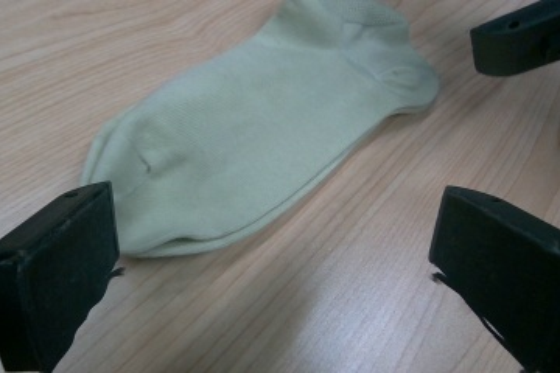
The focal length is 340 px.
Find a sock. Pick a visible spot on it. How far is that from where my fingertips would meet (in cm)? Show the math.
Where the fingertips would meet: pixel (271, 209), depth: about 11.4 cm
Sock: pixel (255, 132), depth: about 15.5 cm
Ahead = object depth - fingertip depth = 15.5 - 11.4 = 4.1 cm
Right of the fingertips: about -0.4 cm
Down from the fingertips: about -3.2 cm
Straight-line distance = sqrt(ahead^2 + right^2 + down^2) = sqrt(4.1^2 + (-0.4)^2 + (-3.2)^2) = 5.2 cm
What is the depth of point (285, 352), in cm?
11.9
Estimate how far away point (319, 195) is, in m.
0.149
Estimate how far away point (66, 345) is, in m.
0.069
